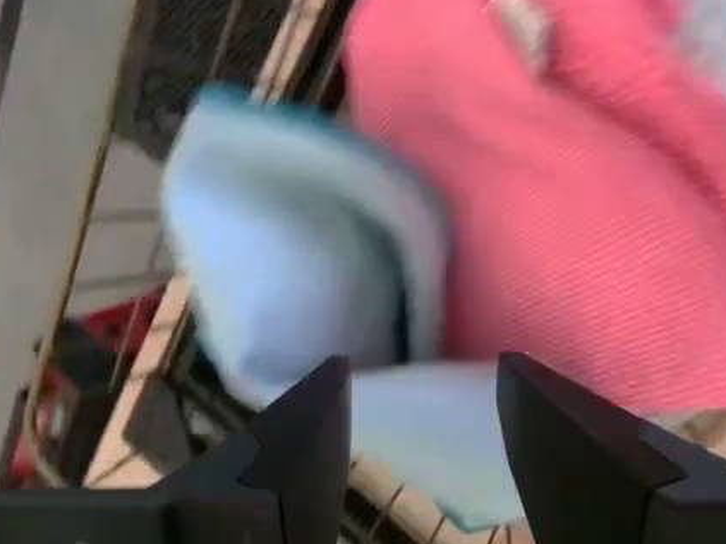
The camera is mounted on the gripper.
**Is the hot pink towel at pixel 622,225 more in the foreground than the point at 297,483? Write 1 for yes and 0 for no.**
0

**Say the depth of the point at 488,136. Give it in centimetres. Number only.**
15.6

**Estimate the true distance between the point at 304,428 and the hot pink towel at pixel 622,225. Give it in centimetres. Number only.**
10.1

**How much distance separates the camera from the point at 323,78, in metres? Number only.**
0.263

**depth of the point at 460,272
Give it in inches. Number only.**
6.8

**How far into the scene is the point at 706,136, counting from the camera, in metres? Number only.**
0.122

